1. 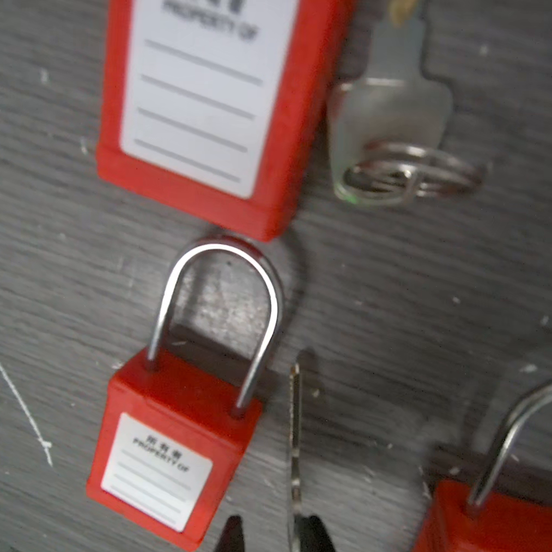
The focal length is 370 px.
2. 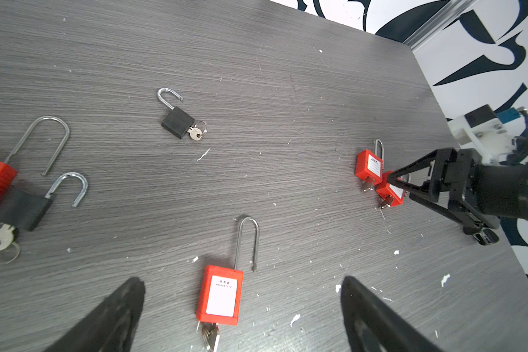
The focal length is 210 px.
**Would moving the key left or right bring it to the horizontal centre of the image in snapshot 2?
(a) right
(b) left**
a

